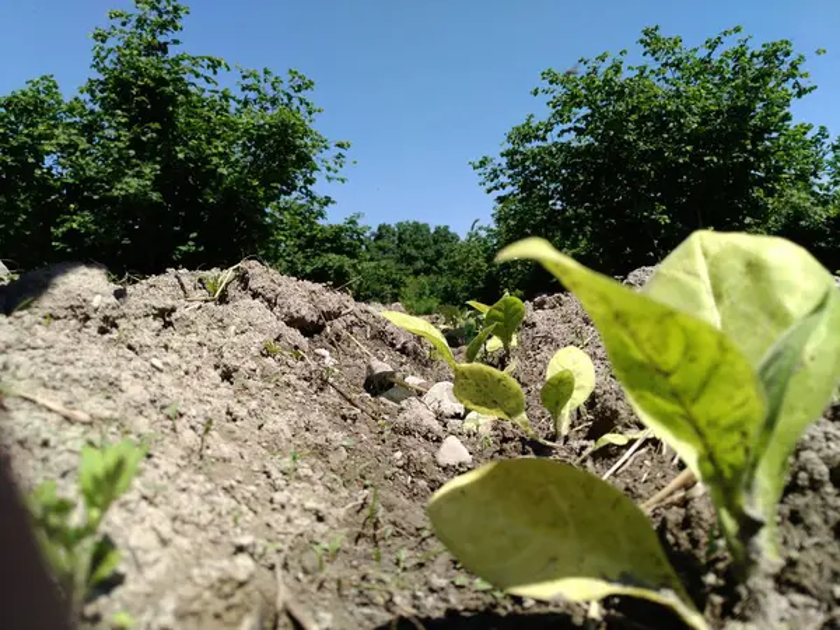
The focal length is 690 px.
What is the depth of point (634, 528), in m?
0.237
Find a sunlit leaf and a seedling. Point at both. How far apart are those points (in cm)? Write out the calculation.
Sunlit leaf: pixel (669, 373), depth ≈ 21.4 cm
Seedling: pixel (506, 387), depth ≈ 38.7 cm
Offset in the image plane ≈ 3.7 cm
Depth offset = 38.7 − 21.4 = 17.3 cm
Straight-line distance = √(offset in the image plane² + depth offset²) = √(3.7² + 17.3²) = 17.7 cm
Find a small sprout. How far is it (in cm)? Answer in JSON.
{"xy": [84, 538], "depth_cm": 19.4}
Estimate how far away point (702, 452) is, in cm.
22.5
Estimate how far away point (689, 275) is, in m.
0.253
